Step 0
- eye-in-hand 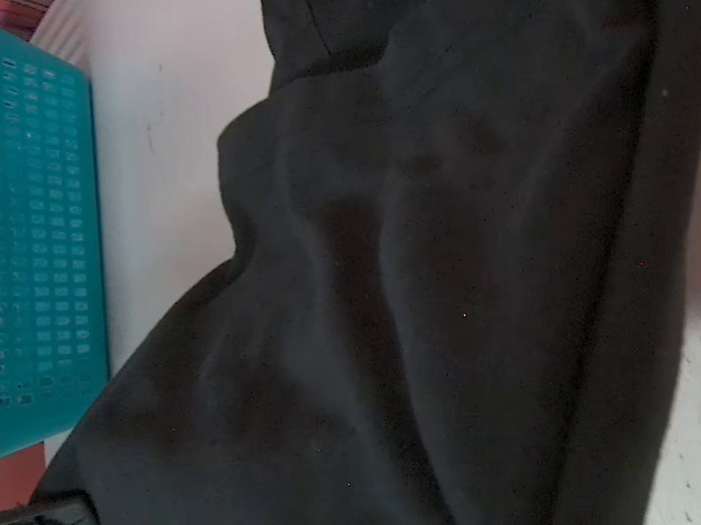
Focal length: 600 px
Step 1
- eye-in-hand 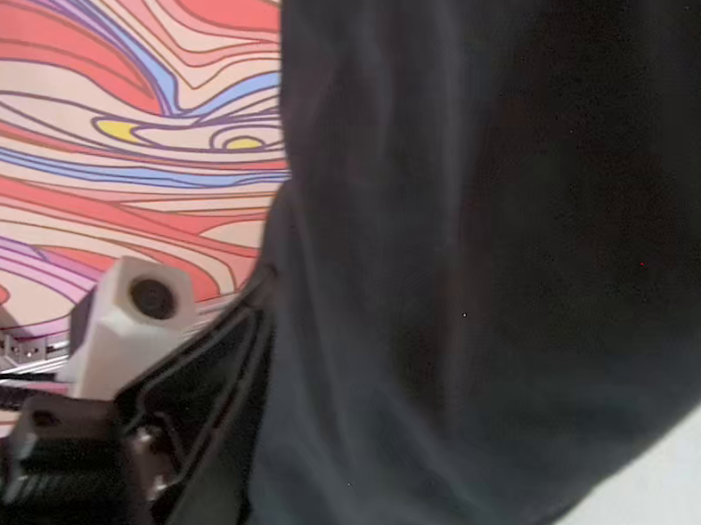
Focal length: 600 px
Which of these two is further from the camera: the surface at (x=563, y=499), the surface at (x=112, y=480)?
That's the surface at (x=112, y=480).

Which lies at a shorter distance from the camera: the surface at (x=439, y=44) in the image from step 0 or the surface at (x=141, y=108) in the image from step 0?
The surface at (x=439, y=44) in the image from step 0 is nearer.

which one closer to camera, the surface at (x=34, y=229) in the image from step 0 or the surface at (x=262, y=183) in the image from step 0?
The surface at (x=262, y=183) in the image from step 0 sits closer.

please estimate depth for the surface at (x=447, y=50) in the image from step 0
Somewhere near 20.2 centimetres.

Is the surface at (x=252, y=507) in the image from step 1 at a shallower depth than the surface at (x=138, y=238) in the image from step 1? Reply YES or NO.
YES

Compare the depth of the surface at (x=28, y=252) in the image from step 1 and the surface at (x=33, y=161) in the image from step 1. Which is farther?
The surface at (x=28, y=252) in the image from step 1 is further.

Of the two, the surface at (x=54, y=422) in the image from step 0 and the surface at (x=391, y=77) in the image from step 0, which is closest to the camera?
The surface at (x=391, y=77) in the image from step 0, I think.

